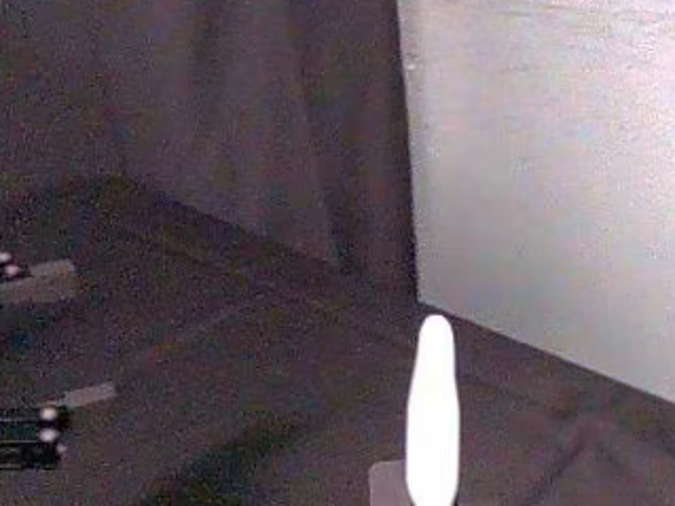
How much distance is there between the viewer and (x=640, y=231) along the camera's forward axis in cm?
78.4

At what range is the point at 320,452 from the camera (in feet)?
1.504

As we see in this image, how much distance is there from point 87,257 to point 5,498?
28.4 cm

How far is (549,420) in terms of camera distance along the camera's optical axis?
1.506 ft

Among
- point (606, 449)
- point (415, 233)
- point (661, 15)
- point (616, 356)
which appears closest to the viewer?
point (606, 449)

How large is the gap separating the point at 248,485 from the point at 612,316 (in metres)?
0.522

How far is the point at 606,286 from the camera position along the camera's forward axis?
0.836 metres

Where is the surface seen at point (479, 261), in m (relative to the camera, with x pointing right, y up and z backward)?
(0.162, -0.009, -0.950)

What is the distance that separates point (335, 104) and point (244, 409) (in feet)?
1.569

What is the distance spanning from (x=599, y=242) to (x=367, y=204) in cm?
26.4

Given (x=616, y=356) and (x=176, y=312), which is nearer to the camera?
(x=176, y=312)

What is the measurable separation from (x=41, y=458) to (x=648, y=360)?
0.657 metres

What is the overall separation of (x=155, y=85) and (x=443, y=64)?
0.303 m

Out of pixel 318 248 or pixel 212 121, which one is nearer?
pixel 212 121

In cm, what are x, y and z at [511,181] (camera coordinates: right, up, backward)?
(18.4, 7.6, -87.1)

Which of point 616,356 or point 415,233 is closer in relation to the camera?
point 616,356

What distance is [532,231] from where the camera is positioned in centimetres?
87.9

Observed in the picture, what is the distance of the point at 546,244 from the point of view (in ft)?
2.858

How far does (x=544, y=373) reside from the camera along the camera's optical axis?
0.495 meters

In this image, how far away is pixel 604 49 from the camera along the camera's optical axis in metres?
0.734

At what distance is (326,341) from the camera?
552 mm

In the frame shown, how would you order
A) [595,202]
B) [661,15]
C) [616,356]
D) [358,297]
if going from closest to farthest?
1. [358,297]
2. [661,15]
3. [595,202]
4. [616,356]

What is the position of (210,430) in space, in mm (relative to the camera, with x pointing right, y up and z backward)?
(-71, -99, -485)
